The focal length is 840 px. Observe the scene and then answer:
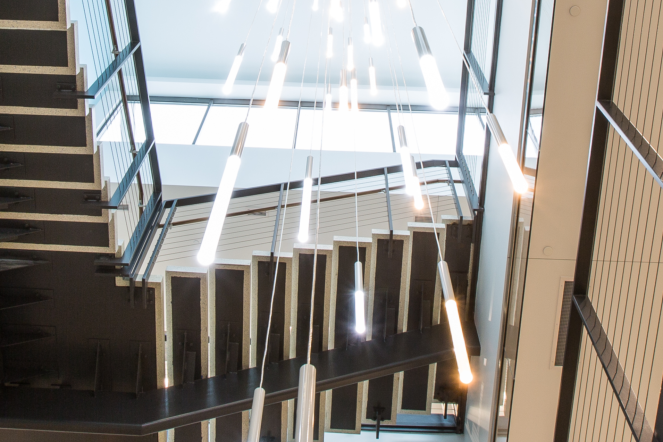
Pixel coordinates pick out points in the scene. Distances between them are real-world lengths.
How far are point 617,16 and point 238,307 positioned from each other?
2.99m

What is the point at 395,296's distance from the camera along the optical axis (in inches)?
227

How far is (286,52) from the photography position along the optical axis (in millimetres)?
3192

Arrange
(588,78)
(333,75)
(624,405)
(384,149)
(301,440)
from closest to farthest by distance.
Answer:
(301,440) < (624,405) < (588,78) < (384,149) < (333,75)

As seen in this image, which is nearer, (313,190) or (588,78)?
(588,78)

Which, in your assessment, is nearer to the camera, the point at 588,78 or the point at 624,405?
the point at 624,405

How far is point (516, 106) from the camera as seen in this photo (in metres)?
4.57

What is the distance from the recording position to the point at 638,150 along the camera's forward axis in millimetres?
3291

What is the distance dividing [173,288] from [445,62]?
3760 millimetres

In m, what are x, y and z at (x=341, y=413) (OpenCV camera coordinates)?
(0.08, 1.44, 6.31)

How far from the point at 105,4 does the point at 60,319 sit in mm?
2024

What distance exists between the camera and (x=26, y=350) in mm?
5426

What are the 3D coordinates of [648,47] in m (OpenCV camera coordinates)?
(1.31, -0.71, 3.47)

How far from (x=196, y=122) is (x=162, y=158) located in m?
0.67

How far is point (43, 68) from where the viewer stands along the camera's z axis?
4152mm

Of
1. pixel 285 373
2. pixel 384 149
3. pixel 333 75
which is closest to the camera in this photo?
pixel 285 373

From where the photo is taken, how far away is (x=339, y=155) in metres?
7.20

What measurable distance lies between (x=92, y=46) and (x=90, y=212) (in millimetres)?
1024

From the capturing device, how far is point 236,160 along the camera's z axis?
2.68 m

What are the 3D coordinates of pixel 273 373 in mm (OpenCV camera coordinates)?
(-384, 1002, 5550)

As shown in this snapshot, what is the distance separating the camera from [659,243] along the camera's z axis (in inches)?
134

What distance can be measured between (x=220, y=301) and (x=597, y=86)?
2.78 m
